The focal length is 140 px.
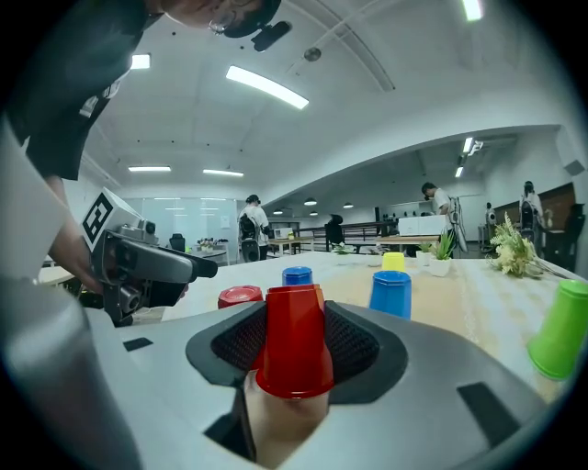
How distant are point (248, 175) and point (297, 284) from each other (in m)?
5.983

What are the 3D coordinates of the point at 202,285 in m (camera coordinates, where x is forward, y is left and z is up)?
(0.366, 0.283, -0.161)

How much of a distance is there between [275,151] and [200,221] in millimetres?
3406

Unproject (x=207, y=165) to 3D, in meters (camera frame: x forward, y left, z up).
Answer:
(4.142, 3.092, 2.406)

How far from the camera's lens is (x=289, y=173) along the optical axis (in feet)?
13.306

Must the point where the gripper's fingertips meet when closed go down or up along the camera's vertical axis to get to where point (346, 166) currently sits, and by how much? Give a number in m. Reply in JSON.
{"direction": "up", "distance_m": 1.411}

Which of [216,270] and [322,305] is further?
[216,270]

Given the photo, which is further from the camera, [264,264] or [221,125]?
[221,125]

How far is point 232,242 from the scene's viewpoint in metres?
4.789

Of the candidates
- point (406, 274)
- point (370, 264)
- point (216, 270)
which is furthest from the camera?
point (370, 264)

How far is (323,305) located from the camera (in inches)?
3.84

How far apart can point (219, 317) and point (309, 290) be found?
0.063 m

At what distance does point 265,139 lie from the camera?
11.381 ft

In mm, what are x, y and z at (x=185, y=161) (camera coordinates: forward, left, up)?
(3555, 3605, 2393)

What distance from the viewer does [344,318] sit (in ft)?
0.241

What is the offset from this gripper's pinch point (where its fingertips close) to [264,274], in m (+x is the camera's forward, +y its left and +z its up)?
(0.385, 0.105, -0.095)

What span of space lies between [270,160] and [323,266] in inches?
202.74

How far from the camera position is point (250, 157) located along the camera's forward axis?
4.326 metres

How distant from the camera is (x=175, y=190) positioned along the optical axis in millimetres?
3627

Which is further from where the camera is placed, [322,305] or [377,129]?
[377,129]

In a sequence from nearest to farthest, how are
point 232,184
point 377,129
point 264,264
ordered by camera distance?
point 264,264 < point 377,129 < point 232,184

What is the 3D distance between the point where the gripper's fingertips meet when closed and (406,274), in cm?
15.8

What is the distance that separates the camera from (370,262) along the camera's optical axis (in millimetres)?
468

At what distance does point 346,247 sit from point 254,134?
409.1 centimetres

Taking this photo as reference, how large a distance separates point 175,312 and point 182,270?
0.655ft

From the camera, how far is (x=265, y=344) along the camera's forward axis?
0.090 m

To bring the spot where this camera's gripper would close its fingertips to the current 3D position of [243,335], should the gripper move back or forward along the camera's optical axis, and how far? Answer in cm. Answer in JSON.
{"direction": "back", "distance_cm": 3.7}
